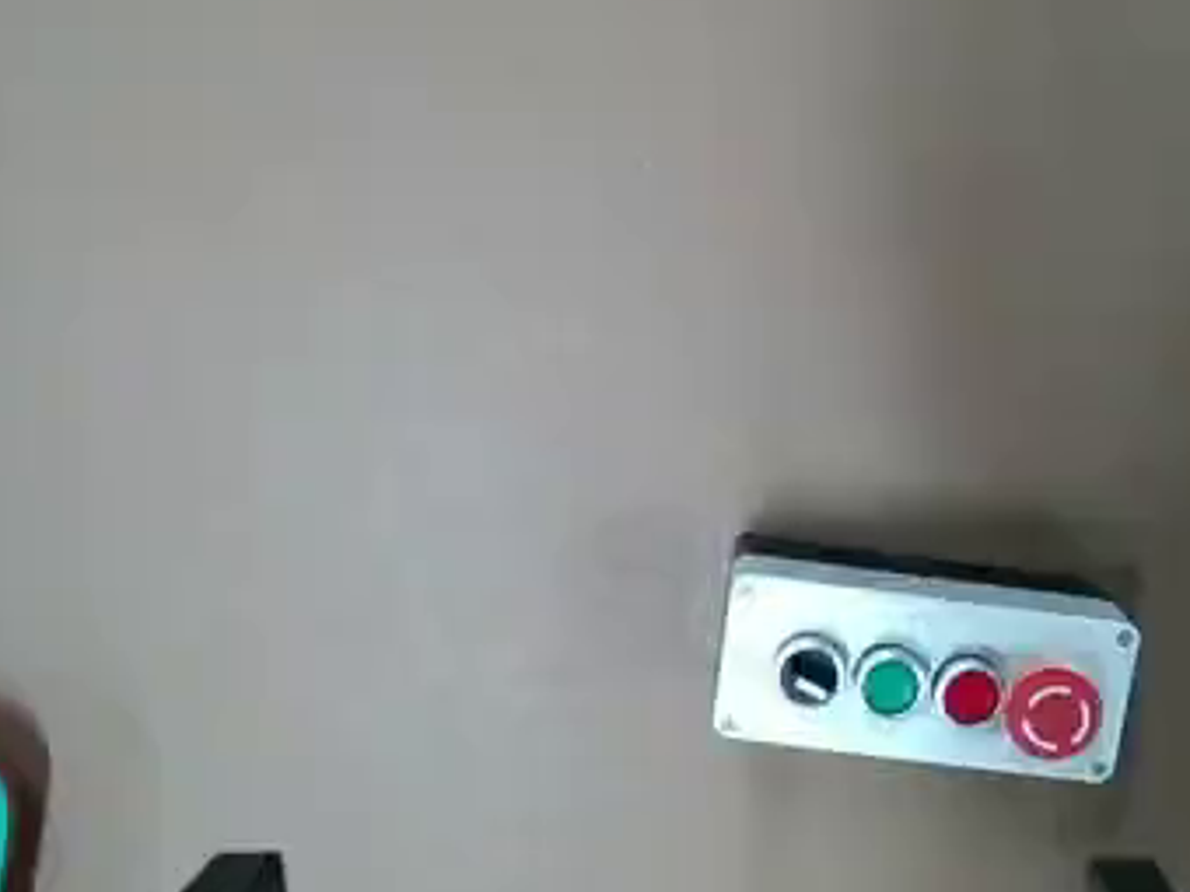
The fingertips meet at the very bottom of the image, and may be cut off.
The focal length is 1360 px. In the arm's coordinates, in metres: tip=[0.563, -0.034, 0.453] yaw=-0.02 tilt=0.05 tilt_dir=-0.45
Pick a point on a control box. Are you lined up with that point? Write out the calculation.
Control box: pixel (925, 676)
Where the gripper would land: (720, 402)
Offset right in the image ≈ 0.082 m
Offset up in the image ≈ -0.105 m
Image right, in the arm's axes = (cos(yaw), sin(yaw)) = (cos(-0.02), sin(-0.02)) = (1.000, -0.020)
Image up, in the arm's axes = (-sin(yaw), cos(yaw)) = (0.020, 1.000)
Move = offset right · image right + offset up · image up = 0.082 · (1.000, -0.020) + (-0.105) · (0.020, 1.000) = (0.080, -0.107) m
Goal = tip + move = (0.563, -0.034) + (0.080, -0.107) = (0.643, -0.141) m
Distance to move = √(0.080² + (-0.107)²) = 0.134 m
Lined up (within 0.02 m)? 0.134 ≥ 0.02, so no
